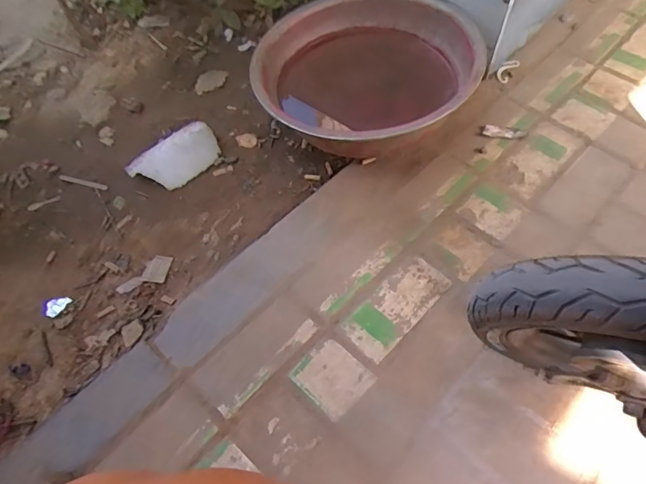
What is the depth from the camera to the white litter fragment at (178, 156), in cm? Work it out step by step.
Opposite edges: (131, 177), (206, 124)
True size across the view ≈ 17.8 cm
Size in the image = √((206 - 131)² + (177 - 124)²) = 92 px
Focal length ≈ 450 px
Depth = focal length × true size / size in the image = 450 × 17.8 / 92 = 87.1 cm
